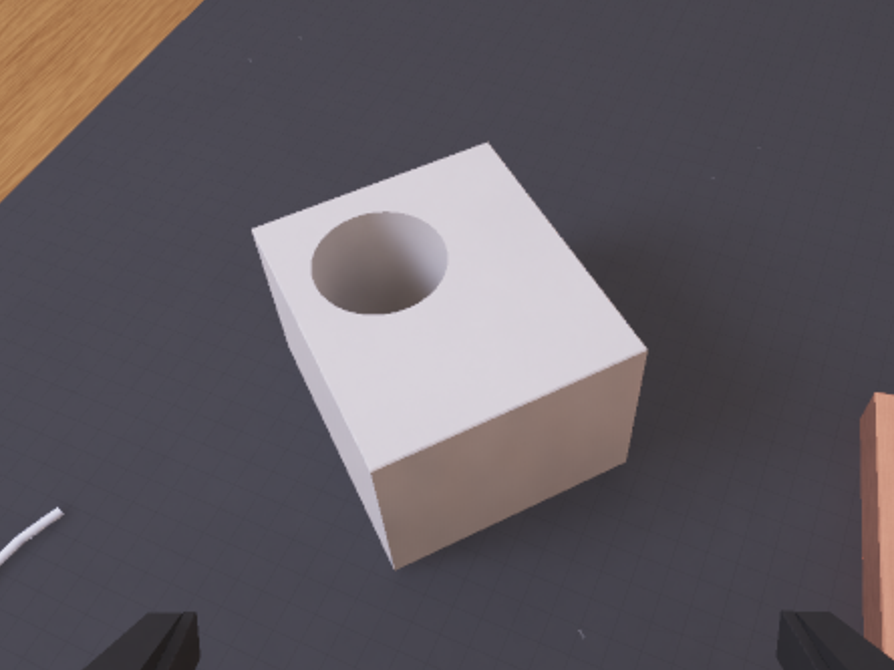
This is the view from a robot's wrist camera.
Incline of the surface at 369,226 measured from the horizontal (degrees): 90 degrees
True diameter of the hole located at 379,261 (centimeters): 4.0 centimeters
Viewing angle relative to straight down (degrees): 37 degrees
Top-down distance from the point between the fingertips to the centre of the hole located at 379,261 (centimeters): 13.0 centimeters
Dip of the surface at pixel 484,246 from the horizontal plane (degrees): 0 degrees
